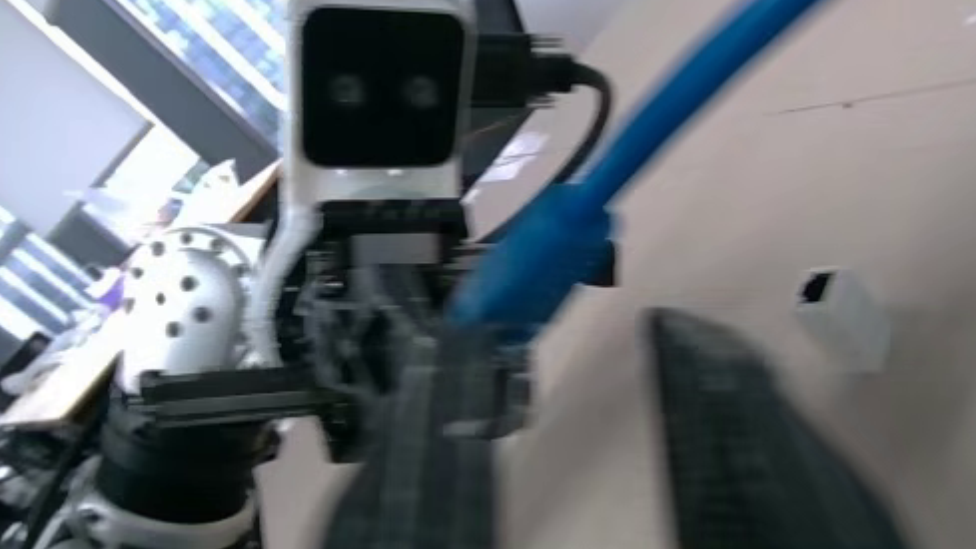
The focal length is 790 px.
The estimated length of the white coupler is 4 cm.
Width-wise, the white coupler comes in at 2 cm.
